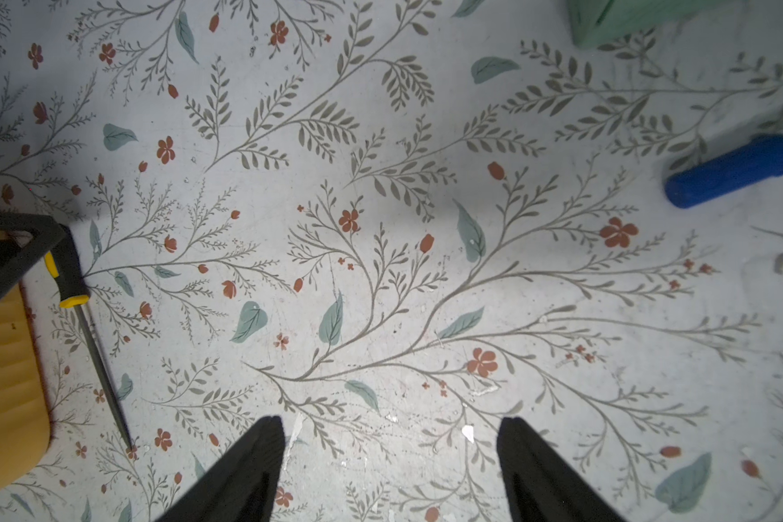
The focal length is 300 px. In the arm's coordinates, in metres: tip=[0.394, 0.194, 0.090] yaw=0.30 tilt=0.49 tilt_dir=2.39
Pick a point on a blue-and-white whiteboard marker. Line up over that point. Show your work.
Blue-and-white whiteboard marker: at (692, 186)
Spot straight below the gripper: (431, 348)
Error right in the image ≈ 0.114 m
Error up in the image ≈ 0.081 m
Image right, in the arm's axes = (cos(yaw), sin(yaw)) = (cos(0.30), sin(0.30)) = (0.955, 0.296)
Image up, in the arm's axes = (-sin(yaw), cos(yaw)) = (-0.296, 0.955)
Move = error right × image right + error up × image up = 0.114 × (0.955, 0.296) + 0.081 × (-0.296, 0.955) = (0.085, 0.111) m
Goal = tip + move = (0.394, 0.194) + (0.085, 0.111) = (0.479, 0.305) m
Distance to move = √(0.085² + 0.111²) = 0.140 m
Lined up to begin with (within 0.02 m)? 0.140 ≥ 0.02, so no
